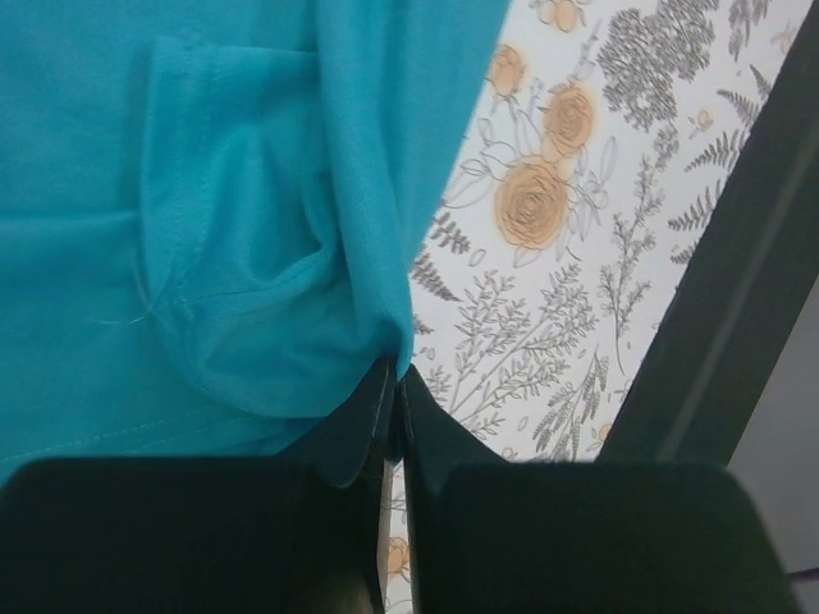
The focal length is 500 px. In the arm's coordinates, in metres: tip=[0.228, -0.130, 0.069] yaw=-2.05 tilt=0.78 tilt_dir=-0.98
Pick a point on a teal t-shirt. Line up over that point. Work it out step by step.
Teal t-shirt: pixel (229, 216)
Spot straight below the gripper: (375, 358)
Gap right in the image ≈ -0.038 m
Gap up in the image ≈ 0.045 m
Image right, in the arm's axes = (cos(yaw), sin(yaw)) = (cos(-2.05), sin(-2.05)) = (-0.461, -0.887)
Image up, in the arm's axes = (-sin(yaw), cos(yaw)) = (0.887, -0.461)
Move = gap right × image right + gap up × image up = -0.038 × (-0.461, -0.887) + 0.045 × (0.887, -0.461) = (0.057, 0.013) m
New position = tip + move = (0.228, -0.130) + (0.057, 0.013) = (0.285, -0.117) m
Distance to move = √(0.057² + 0.013²) = 0.058 m
Lined up before moving (within 0.02 m)? 0.058 ≥ 0.02, so no
